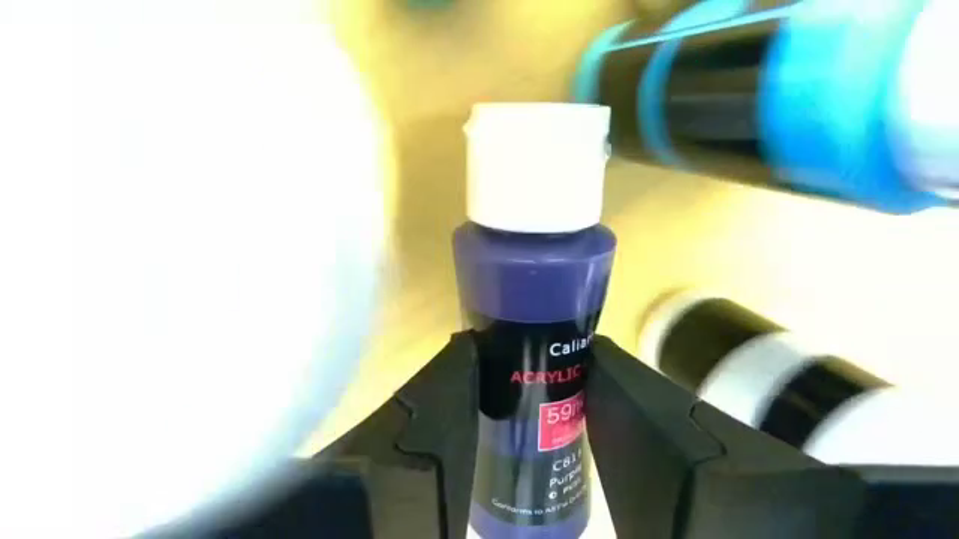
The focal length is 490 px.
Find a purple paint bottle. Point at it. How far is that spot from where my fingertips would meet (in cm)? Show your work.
Where the fingertips would meet: at (527, 358), depth ~ 11.0 cm
Purple paint bottle: at (535, 270), depth ~ 8.3 cm
Forward = object depth - fingertip depth = 8.3 - 11.0 = -2.7 cm
Right of the fingertips ~ -0.1 cm
Down from the fingertips ~ -2.0 cm
Distance = sqrt(forward**2 + right**2 + down**2) = sqrt((-2.7)**2 + (-0.1)**2 + (-2.0)**2) = 3.4 cm
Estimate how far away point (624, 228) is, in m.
0.141
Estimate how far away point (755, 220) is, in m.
0.153
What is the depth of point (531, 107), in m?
0.082
